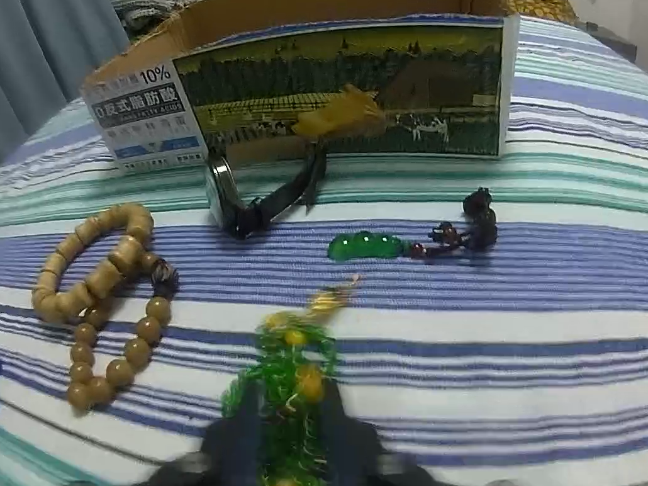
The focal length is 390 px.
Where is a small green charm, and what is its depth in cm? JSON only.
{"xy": [364, 244], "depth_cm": 16.7}
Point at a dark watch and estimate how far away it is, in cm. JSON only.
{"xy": [238, 218], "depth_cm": 18.0}
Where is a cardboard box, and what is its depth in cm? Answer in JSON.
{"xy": [228, 73], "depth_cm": 19.2}
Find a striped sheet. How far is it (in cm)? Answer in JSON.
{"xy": [553, 372], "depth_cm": 11.1}
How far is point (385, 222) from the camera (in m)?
0.177
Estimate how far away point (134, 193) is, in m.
0.250
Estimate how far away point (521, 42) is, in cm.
33.3
